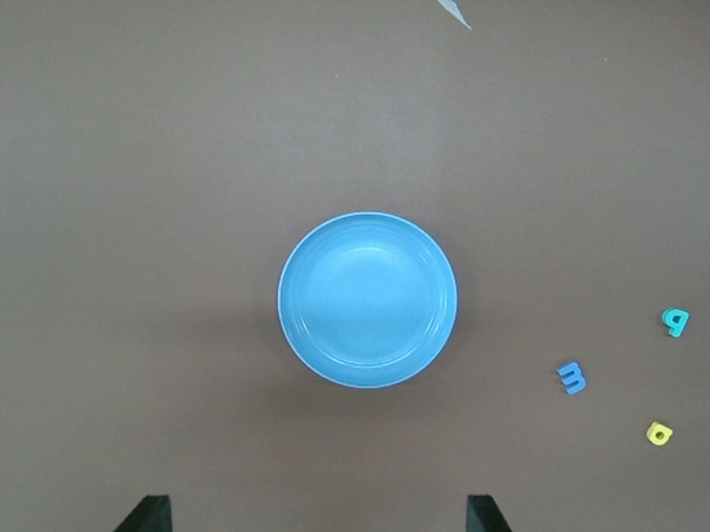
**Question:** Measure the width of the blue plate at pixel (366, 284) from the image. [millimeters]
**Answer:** Roughly 196 millimeters

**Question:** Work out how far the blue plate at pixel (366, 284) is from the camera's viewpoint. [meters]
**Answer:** Roughly 0.568 meters

